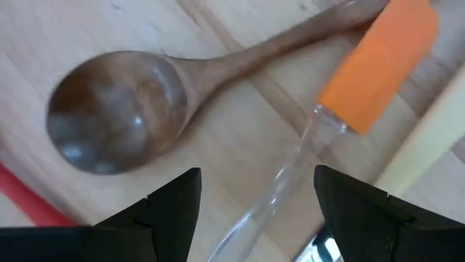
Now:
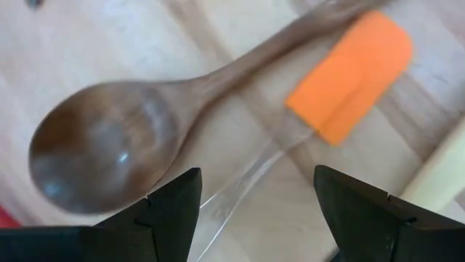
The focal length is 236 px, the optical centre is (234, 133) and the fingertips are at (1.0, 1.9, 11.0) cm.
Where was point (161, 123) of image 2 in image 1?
[173, 96]
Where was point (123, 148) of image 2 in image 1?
[135, 115]
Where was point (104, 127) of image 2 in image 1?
[118, 94]
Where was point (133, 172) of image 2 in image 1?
[145, 137]
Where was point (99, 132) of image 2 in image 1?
[113, 98]
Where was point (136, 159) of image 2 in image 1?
[148, 126]
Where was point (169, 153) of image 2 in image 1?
[178, 126]
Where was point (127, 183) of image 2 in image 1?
[139, 147]
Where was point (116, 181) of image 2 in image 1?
[129, 145]
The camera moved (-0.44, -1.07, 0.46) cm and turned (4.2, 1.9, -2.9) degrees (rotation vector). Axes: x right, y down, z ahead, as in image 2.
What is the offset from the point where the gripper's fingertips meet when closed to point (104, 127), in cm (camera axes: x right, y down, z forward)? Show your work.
Same point in image 1: (118, 94)
Lens distortion: small
With the camera's turn undone = (118, 94) rotated by (-4.2, -1.9, 2.9) degrees = (111, 105)
Shift in y = 105 - 127 = -22 px
Pixels from centre = 105 - 133 = -28 px
Depth = (focal length * move down - pixels from centre * move ahead) / shift = (236 * (-1.07) - (-28) * 0.46) / (-22) = (-252.52 - (-12.88)) / (-22) = -239.64 / (-22) = 10.9 cm
Right of the camera = (x - centre x) * depth / focal length = (104 - 234) * 10.9 / 236 = -6.0 cm
Down from the camera = (y - centre y) * depth / focal length = (127 - 133) * 10.9 / 236 = -0.3 cm
From the fingertips = (right, down, depth) - fingertips = (-6.0, -0.3, 10.9) - (1.0, 1.9, 11.0) = (-7.0, -2.2, -0.1) cm
Between the fingers? no
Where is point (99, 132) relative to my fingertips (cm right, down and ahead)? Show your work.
Same point in image 1: (113, 98)
Lens distortion: small
With the camera's turn undone = (113, 98) rotated by (-4.2, -1.9, 2.9) degrees = (106, 109)
Shift in y = 109 - 132 = -23 px
Pixels from centre = 109 - 133 = -24 px
Depth = (focal length * move down - pixels from centre * move ahead) / shift = (236 * (-1.07) - (-24) * 0.46) / (-23) = (-252.52 - (-11.04)) / (-23) = -241.48 / (-23) = 10.5 cm
Right of the camera = (x - centre x) * depth / focal length = (99 - 234) * 10.5 / 236 = -6.0 cm
Down from the camera = (y - centre y) * depth / focal length = (132 - 133) * 10.5 / 236 = 0.0 cm
From the fingertips = (right, down, depth) - fingertips = (-6.0, 0.0, 10.5) - (1.0, 1.9, 11.0) = (-7.0, -1.9, -0.5) cm
Between the fingers? no
